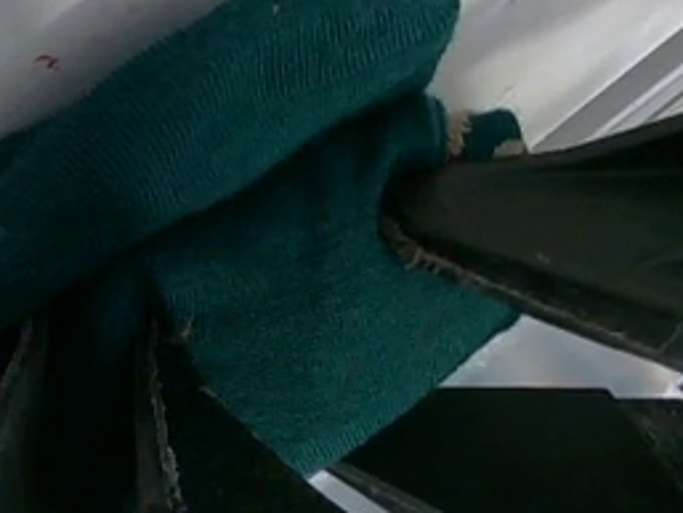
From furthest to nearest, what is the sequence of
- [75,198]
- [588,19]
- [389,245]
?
1. [588,19]
2. [389,245]
3. [75,198]

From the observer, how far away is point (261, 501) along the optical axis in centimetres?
8.4

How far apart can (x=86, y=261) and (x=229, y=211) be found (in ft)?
0.073

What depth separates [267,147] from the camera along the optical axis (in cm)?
13.4

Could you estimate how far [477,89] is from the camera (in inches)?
7.48

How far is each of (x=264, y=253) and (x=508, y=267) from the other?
1.25 inches

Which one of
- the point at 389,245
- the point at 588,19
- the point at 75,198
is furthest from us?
the point at 588,19

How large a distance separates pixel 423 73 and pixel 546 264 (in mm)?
31

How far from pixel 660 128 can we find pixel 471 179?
0.101 feet

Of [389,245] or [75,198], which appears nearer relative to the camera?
[75,198]

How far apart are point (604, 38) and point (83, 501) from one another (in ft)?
0.435

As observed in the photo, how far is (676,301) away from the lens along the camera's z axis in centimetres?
13.7

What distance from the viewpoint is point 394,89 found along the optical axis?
0.146 meters

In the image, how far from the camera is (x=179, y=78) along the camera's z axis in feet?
0.395

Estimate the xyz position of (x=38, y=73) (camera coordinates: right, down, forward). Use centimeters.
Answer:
(-3.3, -2.0, 11.2)

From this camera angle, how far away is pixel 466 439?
17.9 centimetres

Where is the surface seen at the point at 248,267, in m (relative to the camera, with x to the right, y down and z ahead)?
(-0.013, 0.001, 0.143)

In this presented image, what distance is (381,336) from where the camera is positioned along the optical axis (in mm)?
154

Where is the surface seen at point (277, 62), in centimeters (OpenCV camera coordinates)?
(-0.8, -2.4, 12.6)

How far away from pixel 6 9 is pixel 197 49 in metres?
0.026

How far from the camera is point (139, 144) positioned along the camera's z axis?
122 millimetres
